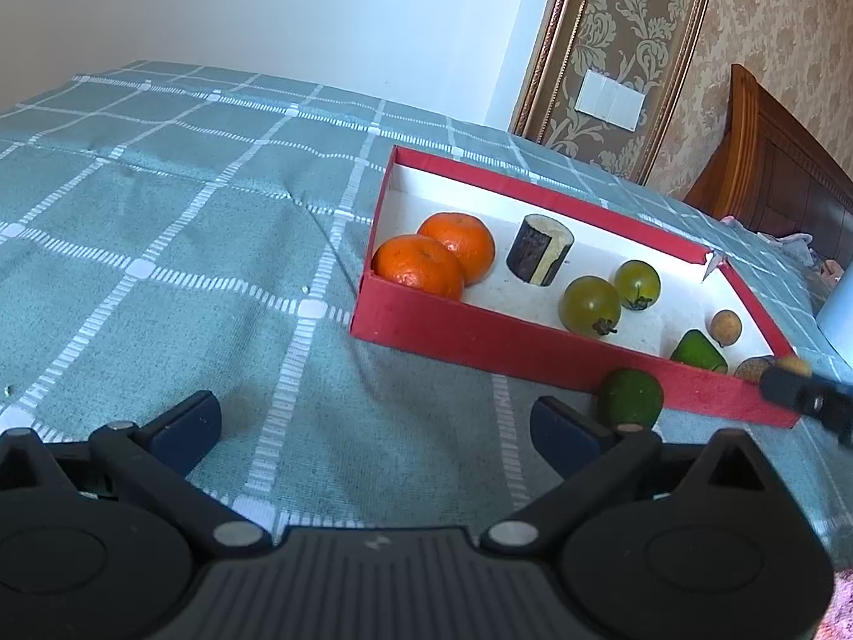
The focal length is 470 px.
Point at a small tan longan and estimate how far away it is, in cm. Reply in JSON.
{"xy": [727, 327], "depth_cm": 27.2}
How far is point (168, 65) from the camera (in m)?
0.57
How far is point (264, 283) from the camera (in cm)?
22.0
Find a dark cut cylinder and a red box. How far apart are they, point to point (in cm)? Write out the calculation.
Dark cut cylinder: pixel (537, 250), depth ~ 26.6 cm
Red box: pixel (515, 352), depth ~ 19.5 cm
Gap across the image ~ 6.1 cm
Depth gap = 26.6 - 19.5 = 7.1 cm
Straight-line distance = sqrt(gap across the image**2 + depth gap**2) = sqrt(6.1**2 + 7.1**2) = 9.4 cm
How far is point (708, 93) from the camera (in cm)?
90.0
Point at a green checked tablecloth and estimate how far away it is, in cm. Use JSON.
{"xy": [105, 263], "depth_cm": 20.2}
